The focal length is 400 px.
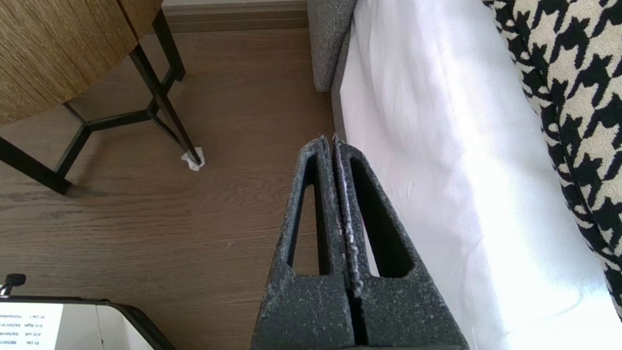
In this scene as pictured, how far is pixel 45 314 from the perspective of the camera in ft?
1.772

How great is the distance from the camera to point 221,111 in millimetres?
933

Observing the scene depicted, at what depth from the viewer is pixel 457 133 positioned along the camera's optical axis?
0.308m

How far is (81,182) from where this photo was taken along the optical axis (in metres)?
0.858

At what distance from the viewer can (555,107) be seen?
267 millimetres

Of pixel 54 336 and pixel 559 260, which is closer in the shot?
pixel 559 260

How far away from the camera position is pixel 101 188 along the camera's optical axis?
0.858 m

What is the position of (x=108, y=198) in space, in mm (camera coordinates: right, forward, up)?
(-446, 851, -52)

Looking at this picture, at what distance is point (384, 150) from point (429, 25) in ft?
0.533

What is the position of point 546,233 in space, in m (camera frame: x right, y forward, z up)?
(0.159, 0.275, -0.039)

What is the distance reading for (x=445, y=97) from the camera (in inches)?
12.59

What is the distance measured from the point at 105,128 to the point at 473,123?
2.657ft

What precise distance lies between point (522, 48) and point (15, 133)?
1047 mm

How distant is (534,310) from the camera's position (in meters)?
0.267

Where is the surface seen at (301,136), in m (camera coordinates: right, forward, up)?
(-0.023, 0.920, 0.091)

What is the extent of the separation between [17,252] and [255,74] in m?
0.663

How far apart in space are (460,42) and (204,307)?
0.691 metres

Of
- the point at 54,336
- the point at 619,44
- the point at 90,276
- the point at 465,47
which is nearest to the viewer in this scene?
the point at 619,44

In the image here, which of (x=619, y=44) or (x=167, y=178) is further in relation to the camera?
(x=167, y=178)

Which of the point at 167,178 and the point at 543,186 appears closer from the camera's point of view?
the point at 543,186

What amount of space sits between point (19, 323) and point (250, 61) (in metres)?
0.717

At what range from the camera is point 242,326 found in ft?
2.593

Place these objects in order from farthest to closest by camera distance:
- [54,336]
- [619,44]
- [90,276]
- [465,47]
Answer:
1. [90,276]
2. [54,336]
3. [465,47]
4. [619,44]
